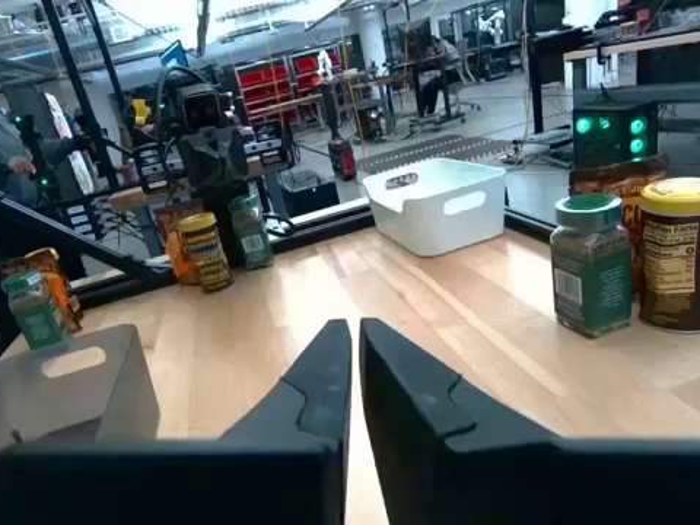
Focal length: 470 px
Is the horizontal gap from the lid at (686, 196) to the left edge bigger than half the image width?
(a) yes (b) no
(a) yes
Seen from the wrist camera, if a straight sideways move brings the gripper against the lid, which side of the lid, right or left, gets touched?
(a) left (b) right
(a) left
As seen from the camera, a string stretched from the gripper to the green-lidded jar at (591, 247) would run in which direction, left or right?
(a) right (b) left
(a) right
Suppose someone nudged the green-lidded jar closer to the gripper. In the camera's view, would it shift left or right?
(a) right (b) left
(b) left
